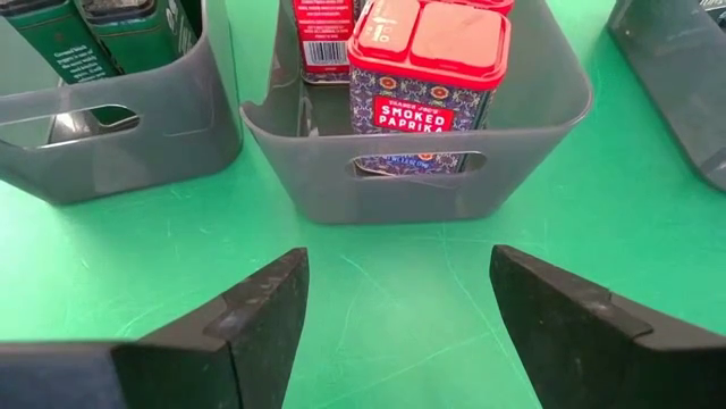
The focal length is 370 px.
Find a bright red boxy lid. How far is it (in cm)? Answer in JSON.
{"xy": [435, 41], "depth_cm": 15.7}
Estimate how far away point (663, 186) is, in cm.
23.6
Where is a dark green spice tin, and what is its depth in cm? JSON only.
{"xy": [142, 27], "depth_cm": 18.1}
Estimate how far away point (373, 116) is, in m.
0.19
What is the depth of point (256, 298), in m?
0.07
